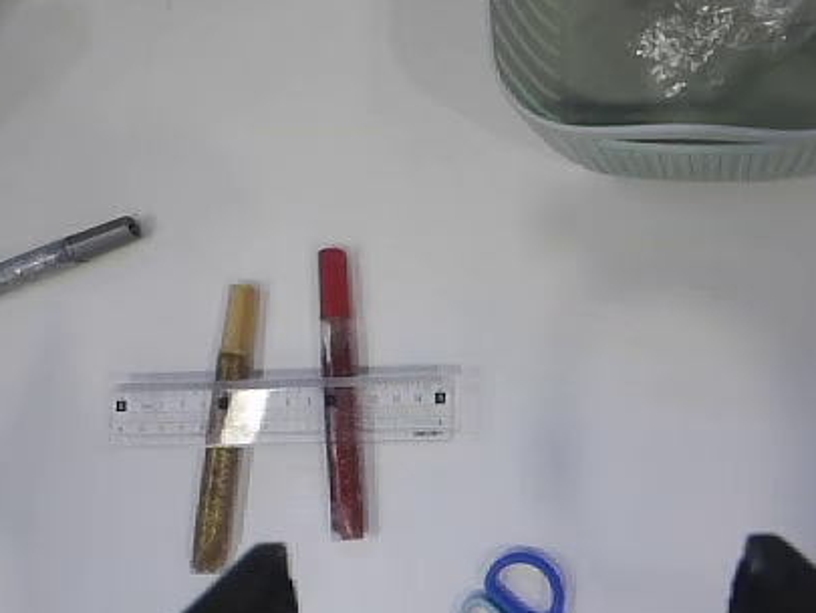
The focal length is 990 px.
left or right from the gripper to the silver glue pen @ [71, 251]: Left.
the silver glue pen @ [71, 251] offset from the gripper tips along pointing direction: 0.36 metres.
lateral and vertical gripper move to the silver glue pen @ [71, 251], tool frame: Left: 0.20 metres and down: 0.08 metres.
